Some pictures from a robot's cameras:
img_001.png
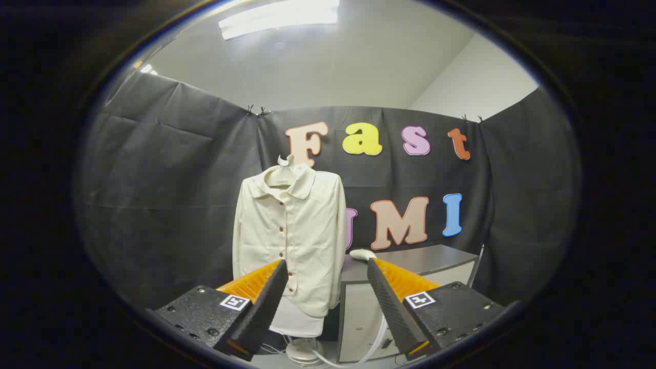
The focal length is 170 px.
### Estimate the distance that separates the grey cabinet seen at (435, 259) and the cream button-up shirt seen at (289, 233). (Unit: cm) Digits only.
57.9

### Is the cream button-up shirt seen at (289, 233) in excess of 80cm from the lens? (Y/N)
N.

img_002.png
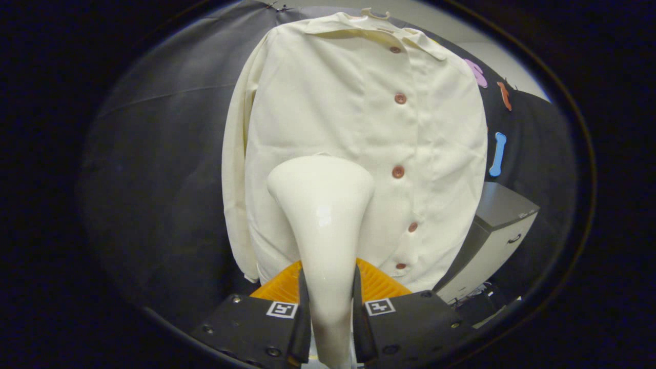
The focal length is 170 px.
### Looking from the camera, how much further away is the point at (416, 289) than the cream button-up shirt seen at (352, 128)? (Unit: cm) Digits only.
6.7

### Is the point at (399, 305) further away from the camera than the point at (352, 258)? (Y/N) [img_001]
N.

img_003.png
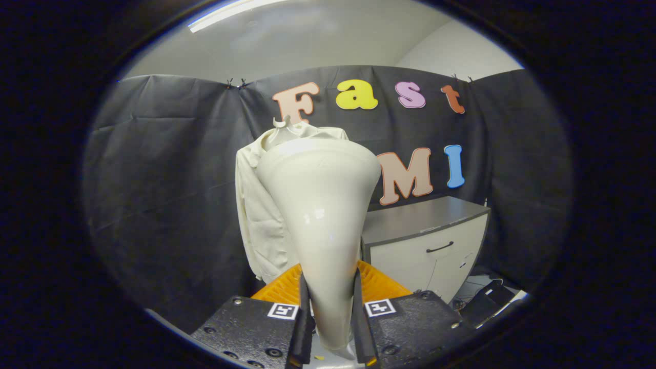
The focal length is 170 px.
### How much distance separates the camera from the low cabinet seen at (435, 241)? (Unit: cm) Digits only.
44.8

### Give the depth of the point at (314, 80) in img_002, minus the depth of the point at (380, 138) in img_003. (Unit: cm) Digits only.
-65.3

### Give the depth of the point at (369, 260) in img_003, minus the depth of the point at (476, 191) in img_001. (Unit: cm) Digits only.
-36.5

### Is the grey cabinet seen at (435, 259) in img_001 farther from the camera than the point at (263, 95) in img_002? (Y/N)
Y.

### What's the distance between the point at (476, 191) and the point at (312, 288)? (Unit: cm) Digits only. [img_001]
116.0

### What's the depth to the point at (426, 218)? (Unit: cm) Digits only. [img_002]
20.0

